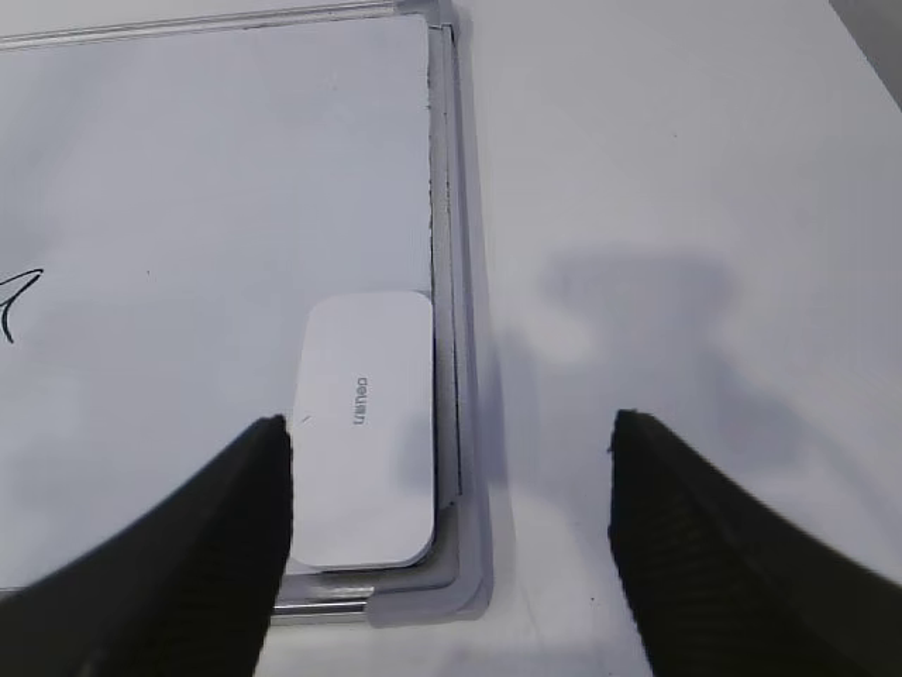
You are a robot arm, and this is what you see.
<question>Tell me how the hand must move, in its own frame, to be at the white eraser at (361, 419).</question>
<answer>left: 3.4cm / down: 9.1cm / forward: 15.2cm</answer>
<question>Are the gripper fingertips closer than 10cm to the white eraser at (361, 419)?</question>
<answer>no</answer>
